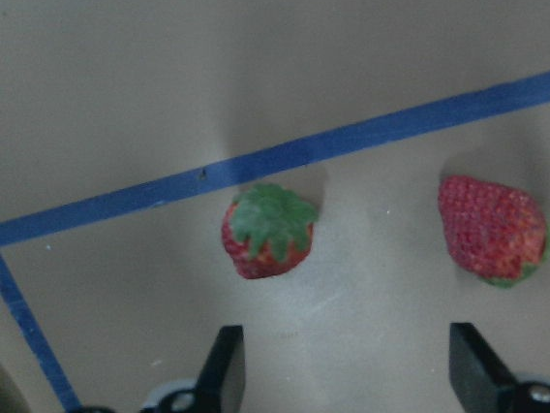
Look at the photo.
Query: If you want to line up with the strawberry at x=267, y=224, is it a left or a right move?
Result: Left
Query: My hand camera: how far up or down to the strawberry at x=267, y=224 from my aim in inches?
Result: 1.8 in up
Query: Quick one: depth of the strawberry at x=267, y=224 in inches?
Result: 5.6 in
